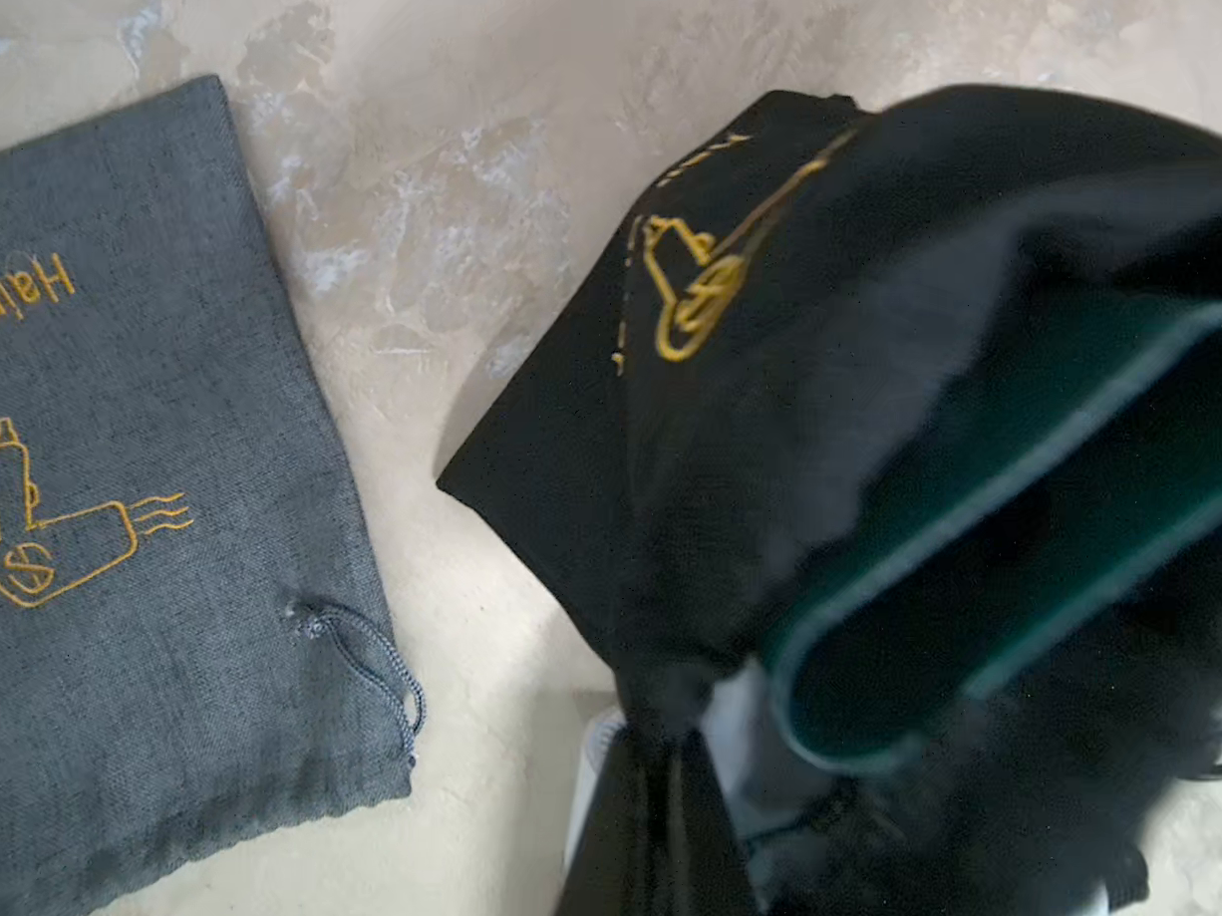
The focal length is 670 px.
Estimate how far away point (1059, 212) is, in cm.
8.3
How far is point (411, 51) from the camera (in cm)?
24.9
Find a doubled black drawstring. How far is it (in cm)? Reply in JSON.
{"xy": [316, 617], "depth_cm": 23.9}
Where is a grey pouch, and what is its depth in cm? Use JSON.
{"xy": [57, 550], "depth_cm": 23.9}
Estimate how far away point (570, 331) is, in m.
0.255
